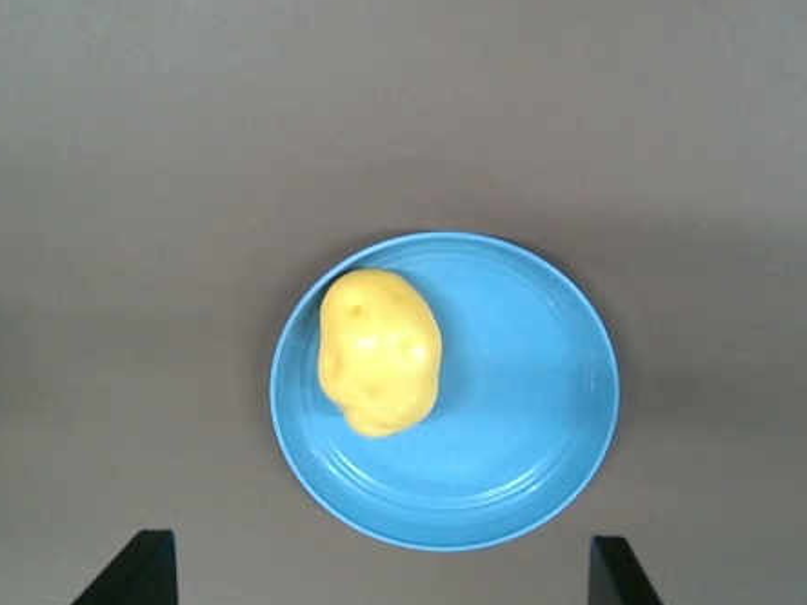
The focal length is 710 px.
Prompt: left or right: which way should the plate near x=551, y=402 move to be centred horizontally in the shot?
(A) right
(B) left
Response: (B)

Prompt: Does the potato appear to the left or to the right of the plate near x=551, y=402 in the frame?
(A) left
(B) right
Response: (A)

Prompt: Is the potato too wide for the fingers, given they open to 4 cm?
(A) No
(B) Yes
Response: (B)

